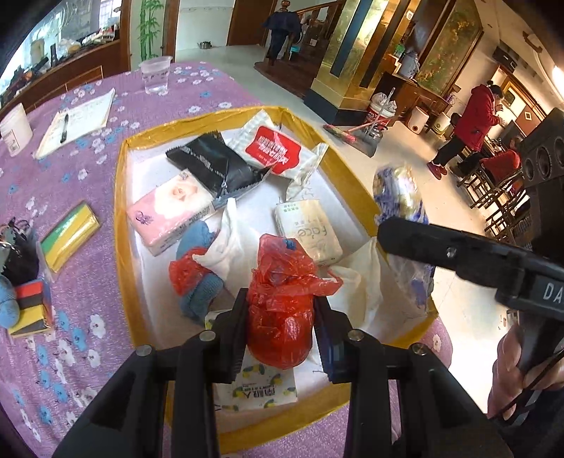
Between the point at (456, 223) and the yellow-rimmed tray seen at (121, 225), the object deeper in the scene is the point at (456, 223).
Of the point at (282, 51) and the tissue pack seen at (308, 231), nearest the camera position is the tissue pack seen at (308, 231).
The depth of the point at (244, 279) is 158 mm.
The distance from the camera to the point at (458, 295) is 1208 mm.
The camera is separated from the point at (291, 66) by 2285 mm.
